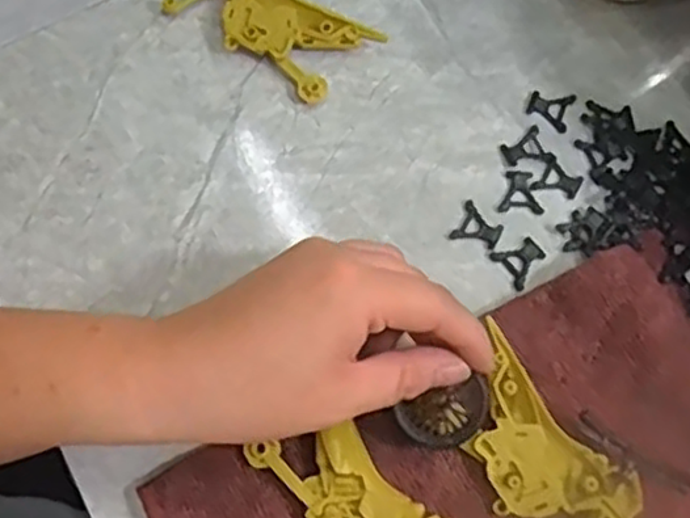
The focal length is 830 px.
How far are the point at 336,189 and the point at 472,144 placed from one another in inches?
2.71

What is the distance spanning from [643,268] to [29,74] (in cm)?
29.9

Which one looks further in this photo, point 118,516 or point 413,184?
point 413,184

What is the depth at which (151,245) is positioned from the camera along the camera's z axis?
14.68 inches

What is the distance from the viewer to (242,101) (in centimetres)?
39.3

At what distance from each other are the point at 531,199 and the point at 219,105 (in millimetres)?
154

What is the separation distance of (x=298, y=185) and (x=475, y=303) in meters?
0.097

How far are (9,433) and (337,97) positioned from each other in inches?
8.11

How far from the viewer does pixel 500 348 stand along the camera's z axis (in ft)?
1.154

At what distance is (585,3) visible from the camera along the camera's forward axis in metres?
0.418

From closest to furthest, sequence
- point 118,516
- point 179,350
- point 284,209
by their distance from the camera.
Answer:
point 179,350 → point 118,516 → point 284,209

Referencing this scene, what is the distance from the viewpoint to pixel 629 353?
1.183 ft

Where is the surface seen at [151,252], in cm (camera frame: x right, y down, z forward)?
(-8.7, -0.3, 37.2)

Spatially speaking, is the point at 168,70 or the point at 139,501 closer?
the point at 139,501

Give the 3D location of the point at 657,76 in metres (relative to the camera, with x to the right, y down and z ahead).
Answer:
(0.153, -0.089, 0.406)

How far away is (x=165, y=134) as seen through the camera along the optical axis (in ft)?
1.269

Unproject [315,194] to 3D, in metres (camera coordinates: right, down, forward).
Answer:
(-0.014, -0.030, 0.384)

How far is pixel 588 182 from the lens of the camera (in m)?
0.391

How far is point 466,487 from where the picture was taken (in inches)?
13.61

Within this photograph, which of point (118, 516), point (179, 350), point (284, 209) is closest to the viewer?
point (179, 350)

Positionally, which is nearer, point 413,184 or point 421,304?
point 421,304

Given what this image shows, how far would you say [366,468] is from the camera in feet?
1.116

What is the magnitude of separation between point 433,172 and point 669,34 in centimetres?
14.2
